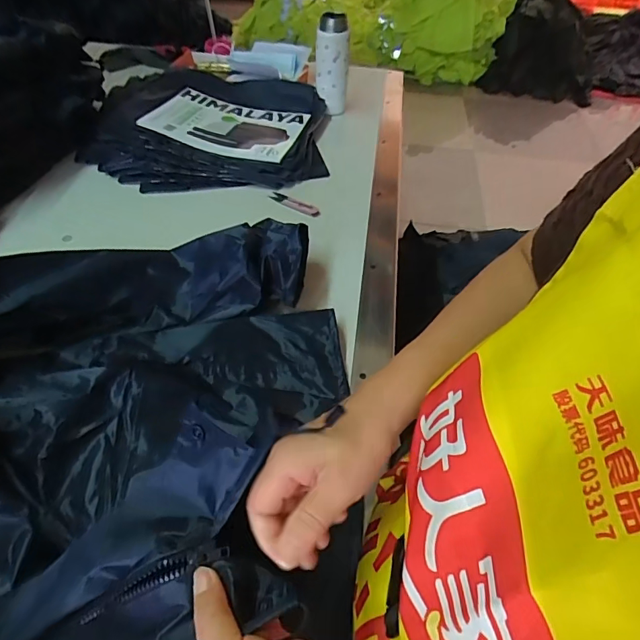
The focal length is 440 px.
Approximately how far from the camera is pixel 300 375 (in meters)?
0.522

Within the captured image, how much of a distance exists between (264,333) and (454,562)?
37.3 centimetres

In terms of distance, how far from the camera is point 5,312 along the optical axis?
1.546ft

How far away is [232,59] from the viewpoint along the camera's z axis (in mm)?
1027

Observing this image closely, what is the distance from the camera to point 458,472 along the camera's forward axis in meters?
0.215

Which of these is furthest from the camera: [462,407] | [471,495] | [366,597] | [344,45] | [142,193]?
[344,45]

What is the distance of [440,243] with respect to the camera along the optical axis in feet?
3.747

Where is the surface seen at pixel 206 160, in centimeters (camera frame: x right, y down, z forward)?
(-20.5, -28.8, 80.1)

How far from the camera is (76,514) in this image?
16.46 inches

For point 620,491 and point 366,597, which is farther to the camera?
point 366,597

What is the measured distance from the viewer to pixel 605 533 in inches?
5.82

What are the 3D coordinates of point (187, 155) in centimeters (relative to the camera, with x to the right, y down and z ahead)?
(-23.9, -29.8, 80.2)

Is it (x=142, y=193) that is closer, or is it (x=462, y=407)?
(x=462, y=407)

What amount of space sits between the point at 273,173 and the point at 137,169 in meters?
0.240

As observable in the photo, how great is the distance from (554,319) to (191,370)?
39.9cm

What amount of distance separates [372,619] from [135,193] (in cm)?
72.5

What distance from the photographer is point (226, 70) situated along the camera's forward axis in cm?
103.9

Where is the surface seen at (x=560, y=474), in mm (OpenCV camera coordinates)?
(95, 61, 176)

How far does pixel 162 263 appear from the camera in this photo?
0.583 metres

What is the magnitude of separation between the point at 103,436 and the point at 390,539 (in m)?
0.306

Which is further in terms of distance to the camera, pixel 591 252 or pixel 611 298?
pixel 591 252

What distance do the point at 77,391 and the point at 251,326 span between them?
0.196 metres

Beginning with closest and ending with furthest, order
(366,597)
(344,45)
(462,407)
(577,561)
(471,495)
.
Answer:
(577,561), (471,495), (462,407), (366,597), (344,45)
